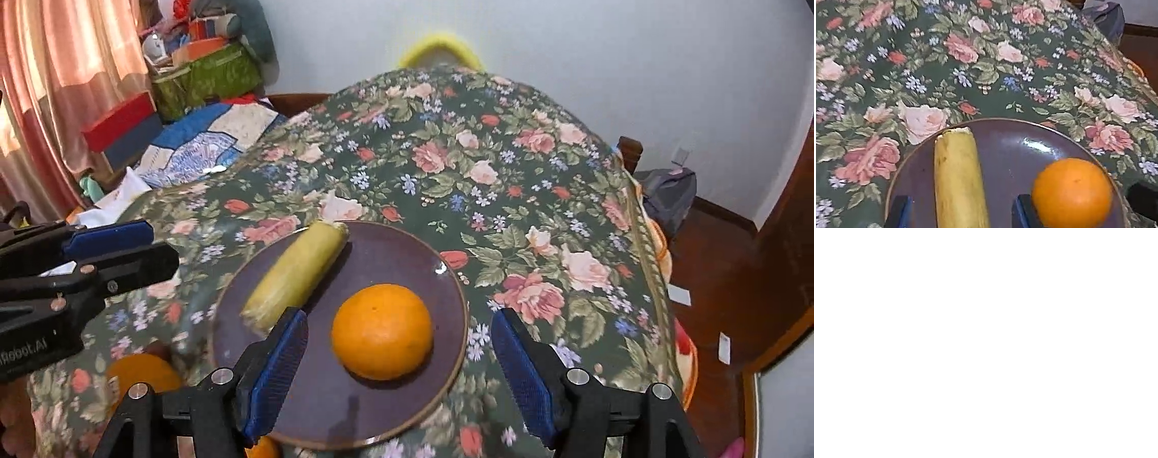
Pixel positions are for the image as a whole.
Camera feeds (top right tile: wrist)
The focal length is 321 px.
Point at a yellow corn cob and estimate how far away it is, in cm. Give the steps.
Position in the image: (961, 196)
Edges: (934, 200), (985, 194)
Apparent span = √((985 - 934)² + (200 - 194)²) = 51 px
Actual span ≈ 3.7 cm
Depth = focal length · actual span / apparent span = 321 · 3.7 / 51 = 23.3 cm
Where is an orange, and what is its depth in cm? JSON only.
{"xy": [1072, 196], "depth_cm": 21.8}
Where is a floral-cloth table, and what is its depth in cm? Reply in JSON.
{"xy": [861, 80], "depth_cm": 36.7}
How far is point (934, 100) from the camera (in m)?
0.34
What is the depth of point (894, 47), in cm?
40.2
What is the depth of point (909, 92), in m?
0.35
